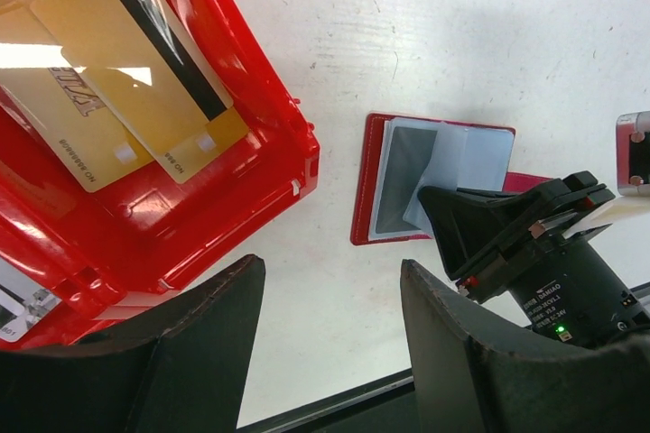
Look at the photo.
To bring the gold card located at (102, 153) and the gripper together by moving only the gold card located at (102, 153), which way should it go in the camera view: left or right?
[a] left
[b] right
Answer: b
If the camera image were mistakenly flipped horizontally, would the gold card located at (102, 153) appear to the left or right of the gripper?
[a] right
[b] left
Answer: a
